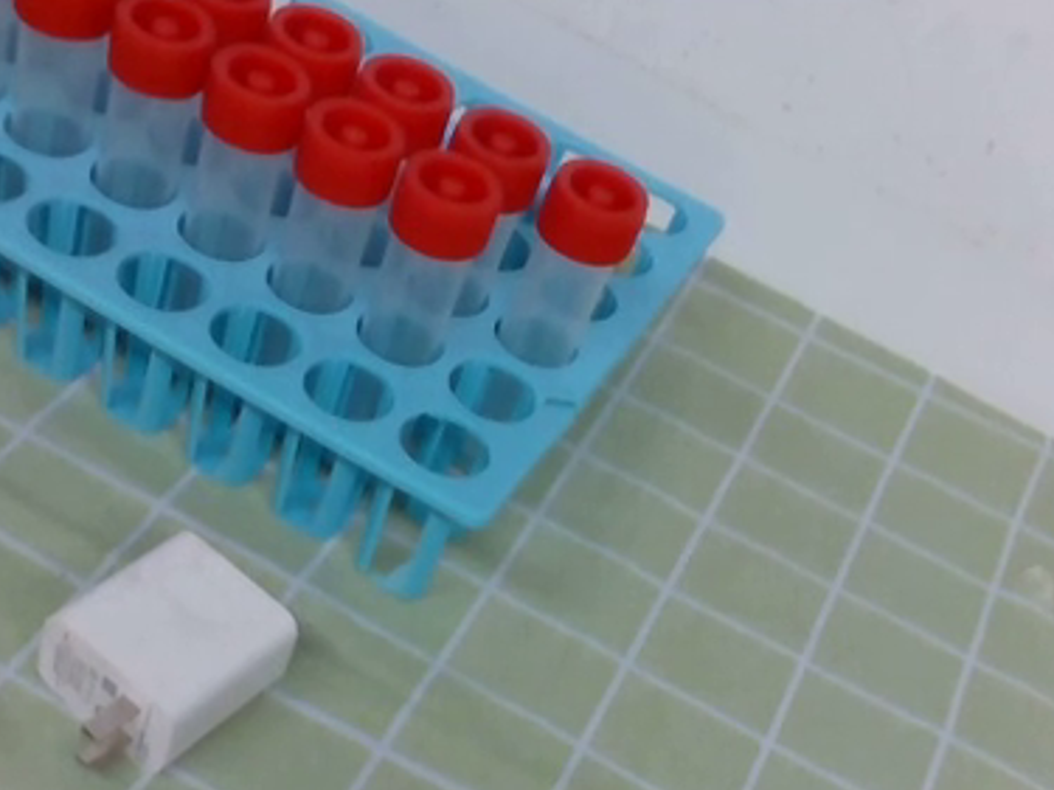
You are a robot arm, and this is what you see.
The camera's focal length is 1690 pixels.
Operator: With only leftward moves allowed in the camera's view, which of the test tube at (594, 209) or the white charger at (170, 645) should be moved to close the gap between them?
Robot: the test tube
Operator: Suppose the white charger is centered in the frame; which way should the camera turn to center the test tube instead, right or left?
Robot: right
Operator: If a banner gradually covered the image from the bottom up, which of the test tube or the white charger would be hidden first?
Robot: the white charger
